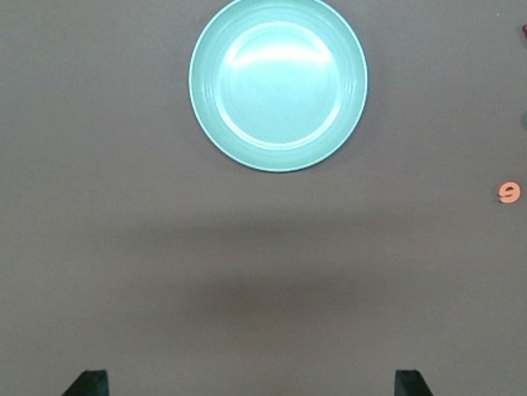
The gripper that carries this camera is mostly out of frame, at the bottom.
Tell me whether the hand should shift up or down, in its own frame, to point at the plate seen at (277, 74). Up.
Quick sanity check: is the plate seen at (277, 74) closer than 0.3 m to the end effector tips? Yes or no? No.
